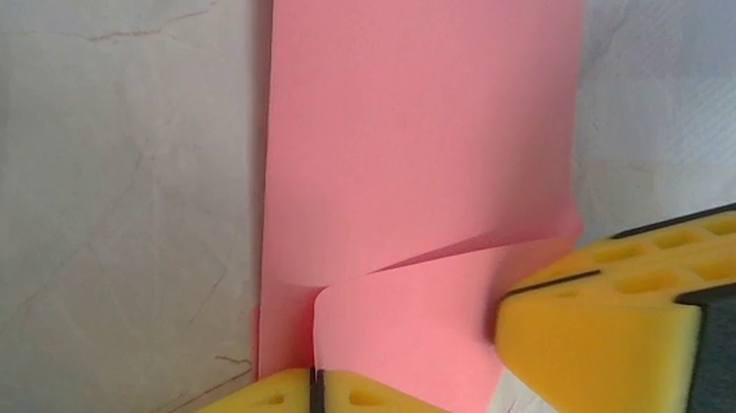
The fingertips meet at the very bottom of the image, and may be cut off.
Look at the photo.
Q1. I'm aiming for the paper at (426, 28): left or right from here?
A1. For the paper at (426, 28), it's right.

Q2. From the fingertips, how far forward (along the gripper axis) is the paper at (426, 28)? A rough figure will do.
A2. About 4 centimeters, forward only.

